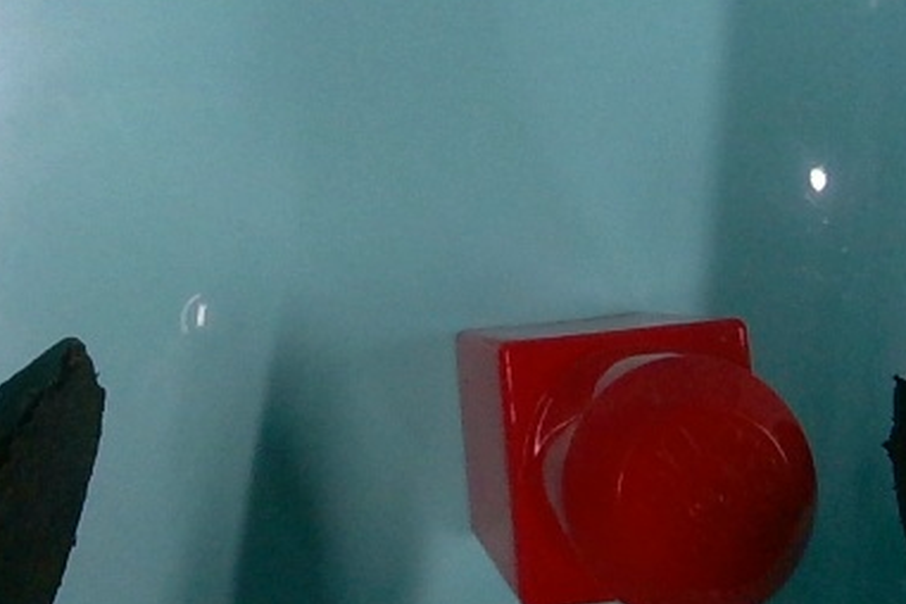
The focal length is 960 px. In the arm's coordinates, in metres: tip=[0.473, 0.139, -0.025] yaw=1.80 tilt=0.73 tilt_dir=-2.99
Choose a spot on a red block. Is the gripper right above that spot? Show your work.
Red block: pixel (633, 457)
Going straight down, the gripper lands at: (457, 396)
Gap right in the picture ≈ 0.013 m
Gap up in the picture ≈ -0.005 m
Picture right, in the arm's axes = (cos(yaw), sin(yaw)) = (cos(1.80), sin(1.80)) = (-0.227, 0.974)
Picture up, in the arm's axes = (-sin(yaw), cos(yaw)) = (-0.974, -0.227)
Move = gap right * picture right + gap up * picture up = 0.013 * (-0.227, 0.974) + (-0.005) * (-0.974, -0.227) = (0.002, 0.014) m
Goal = tip + move = (0.473, 0.139) + (0.002, 0.014) = (0.475, 0.153) m
Distance to move = sqrt(0.002^2 + 0.014^2) = 0.014 m
Lined up (within 0.02 m)? 0.014 < 0.02, so yes
